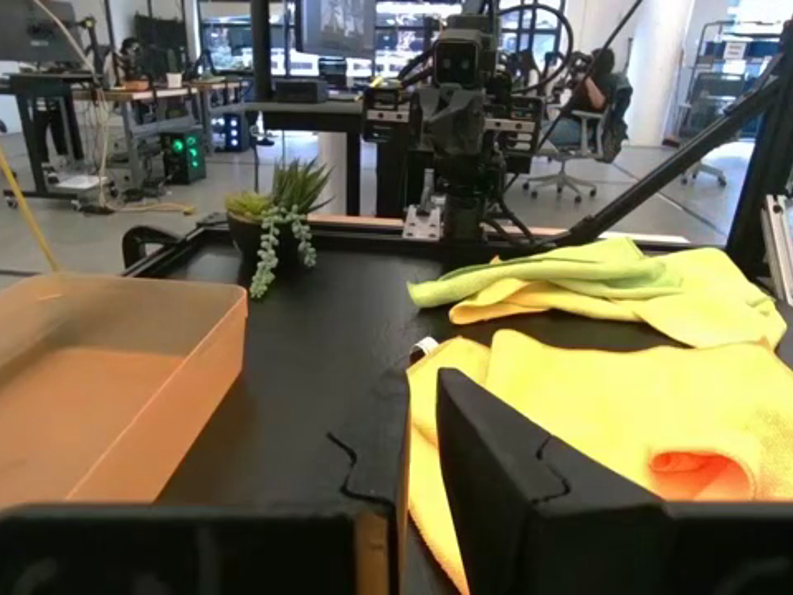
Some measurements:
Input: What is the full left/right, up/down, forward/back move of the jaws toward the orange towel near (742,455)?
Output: 7.4 inches to the right, 4.7 inches down, 5.7 inches forward
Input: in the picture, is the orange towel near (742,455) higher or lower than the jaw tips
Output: lower
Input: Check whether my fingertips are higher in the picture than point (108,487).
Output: yes
